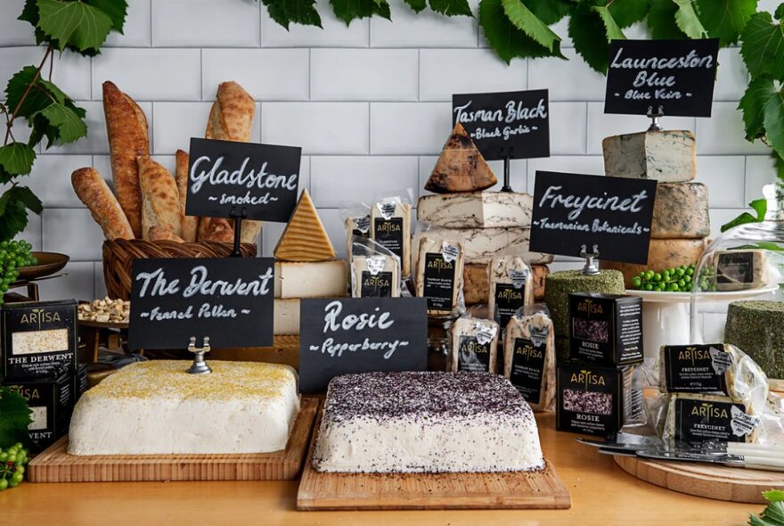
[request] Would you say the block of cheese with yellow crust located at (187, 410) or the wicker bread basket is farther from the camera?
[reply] The wicker bread basket
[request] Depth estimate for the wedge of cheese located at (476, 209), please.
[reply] 1.53 metres
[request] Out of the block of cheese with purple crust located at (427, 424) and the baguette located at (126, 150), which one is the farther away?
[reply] The baguette
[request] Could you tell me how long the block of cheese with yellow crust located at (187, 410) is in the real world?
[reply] 0.24 metres
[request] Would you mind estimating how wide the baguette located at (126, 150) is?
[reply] 0.06 metres
